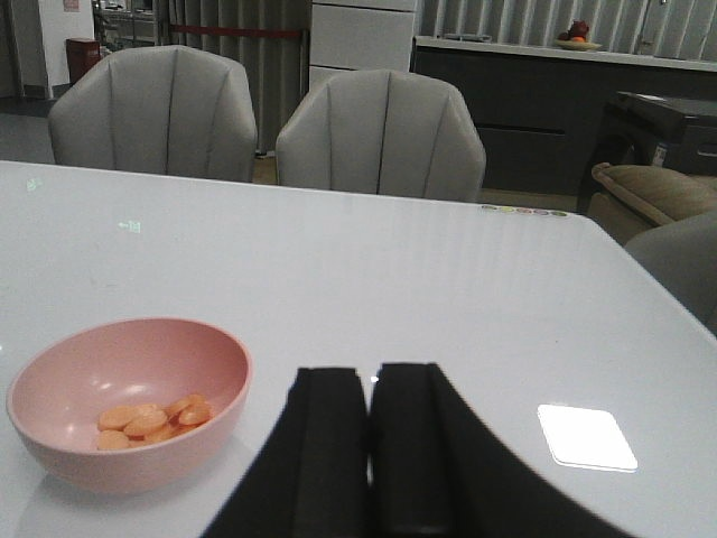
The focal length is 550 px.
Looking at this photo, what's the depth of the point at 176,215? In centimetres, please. Approximately 75.2 cm.
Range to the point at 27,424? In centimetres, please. It's about 30.8 cm away.
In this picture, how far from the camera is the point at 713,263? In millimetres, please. Somewhere near 674 mm.
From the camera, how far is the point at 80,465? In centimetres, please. It's about 29.0 cm away.
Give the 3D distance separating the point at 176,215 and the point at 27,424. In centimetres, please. Roughly 47.2 cm in a straight line.
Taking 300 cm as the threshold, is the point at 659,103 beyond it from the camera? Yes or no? no
